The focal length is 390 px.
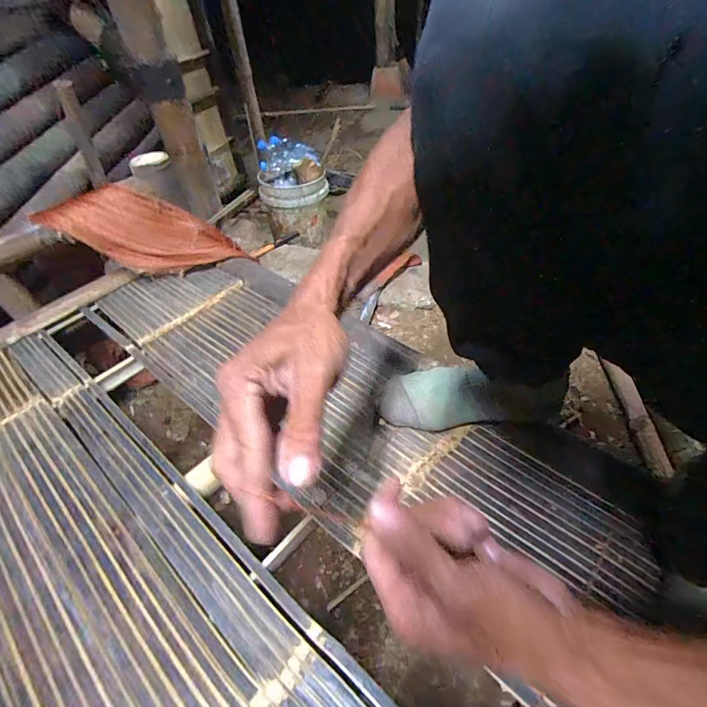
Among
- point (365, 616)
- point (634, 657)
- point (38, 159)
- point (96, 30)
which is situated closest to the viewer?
point (634, 657)

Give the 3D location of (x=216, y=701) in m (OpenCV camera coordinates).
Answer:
(-0.111, 0.282, 0.313)

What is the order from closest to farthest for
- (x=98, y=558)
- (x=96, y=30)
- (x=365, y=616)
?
(x=98, y=558), (x=365, y=616), (x=96, y=30)

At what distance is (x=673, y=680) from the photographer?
7.45 inches

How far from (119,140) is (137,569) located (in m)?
1.29

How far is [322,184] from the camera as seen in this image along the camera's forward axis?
64.81 inches

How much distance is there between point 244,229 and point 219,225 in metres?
0.11

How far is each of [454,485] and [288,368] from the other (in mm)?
295

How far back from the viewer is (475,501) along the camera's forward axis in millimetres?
432

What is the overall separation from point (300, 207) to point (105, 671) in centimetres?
158.0

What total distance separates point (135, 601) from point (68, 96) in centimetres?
127.0

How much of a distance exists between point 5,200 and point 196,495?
3.147ft

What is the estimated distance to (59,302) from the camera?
2.355ft

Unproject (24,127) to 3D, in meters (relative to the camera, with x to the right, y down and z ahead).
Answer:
(-0.815, -0.560, 0.960)

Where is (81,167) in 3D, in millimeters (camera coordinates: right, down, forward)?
(-735, -503, 1048)

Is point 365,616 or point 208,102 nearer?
point 365,616

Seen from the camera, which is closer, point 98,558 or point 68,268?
point 98,558

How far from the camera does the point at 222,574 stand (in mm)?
384

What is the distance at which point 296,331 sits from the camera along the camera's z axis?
245 mm

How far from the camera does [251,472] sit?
0.708 feet

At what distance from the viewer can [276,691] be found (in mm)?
315

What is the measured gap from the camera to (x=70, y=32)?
3.423 feet
